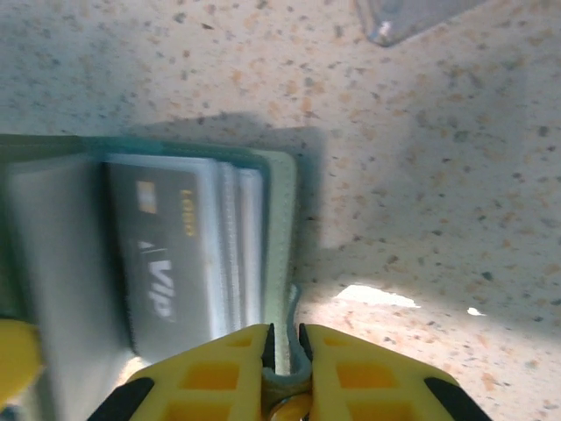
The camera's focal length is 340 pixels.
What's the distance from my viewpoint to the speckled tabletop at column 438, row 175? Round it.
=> Approx. 4 in.
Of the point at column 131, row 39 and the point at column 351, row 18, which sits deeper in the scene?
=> The point at column 131, row 39.
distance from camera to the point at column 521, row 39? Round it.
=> Approx. 3 in.
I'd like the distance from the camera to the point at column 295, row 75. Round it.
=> Approx. 4 in.
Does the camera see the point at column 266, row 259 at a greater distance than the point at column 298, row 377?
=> Yes.
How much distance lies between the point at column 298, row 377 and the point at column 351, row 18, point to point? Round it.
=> Approx. 4 in.
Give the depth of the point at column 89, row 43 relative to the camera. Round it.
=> Approx. 5 in.
